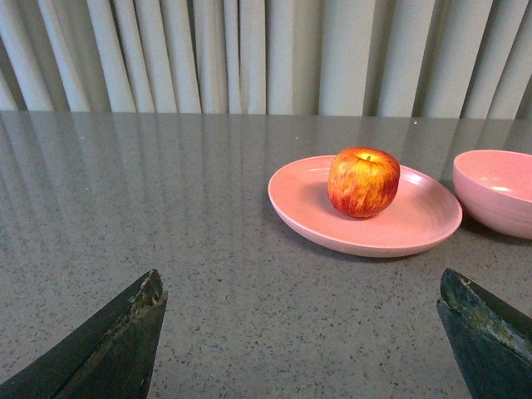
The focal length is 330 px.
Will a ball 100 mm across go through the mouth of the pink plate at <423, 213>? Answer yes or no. Yes.
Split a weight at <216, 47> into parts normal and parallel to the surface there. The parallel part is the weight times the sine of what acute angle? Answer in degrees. 86°.
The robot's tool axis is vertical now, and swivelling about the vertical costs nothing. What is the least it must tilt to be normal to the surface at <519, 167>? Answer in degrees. 83°.
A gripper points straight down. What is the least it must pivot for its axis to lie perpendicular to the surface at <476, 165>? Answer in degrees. 69°.
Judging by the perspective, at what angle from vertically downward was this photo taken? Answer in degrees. 61°.
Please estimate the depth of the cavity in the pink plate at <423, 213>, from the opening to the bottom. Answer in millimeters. 25 mm.
